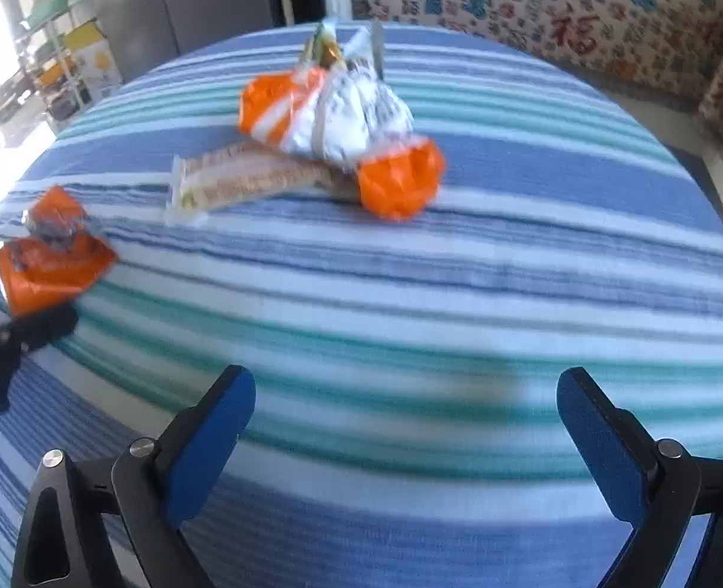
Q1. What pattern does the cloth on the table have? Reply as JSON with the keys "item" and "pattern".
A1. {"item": "tablecloth", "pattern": "stripes"}

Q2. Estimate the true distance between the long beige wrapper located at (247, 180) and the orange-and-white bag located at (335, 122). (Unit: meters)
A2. About 0.056 m

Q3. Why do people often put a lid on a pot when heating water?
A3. A lid keeps the heat in, so the water boils sooner.

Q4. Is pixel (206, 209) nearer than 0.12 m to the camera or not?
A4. No

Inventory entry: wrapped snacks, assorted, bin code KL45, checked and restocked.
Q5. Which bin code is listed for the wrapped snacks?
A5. The bin code listed is KL45.

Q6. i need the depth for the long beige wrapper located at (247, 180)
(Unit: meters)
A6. About 0.169 m

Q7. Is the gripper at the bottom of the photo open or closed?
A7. The gripper is open.

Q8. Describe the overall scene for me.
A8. A gripper is held over a table covered with a blue, white and green cloth. Several wrapped items lie on it, including shiny orange and silver ones and a long beige one. Behind the table there is a shelf on the left and a surface with red and blue markings on the right.

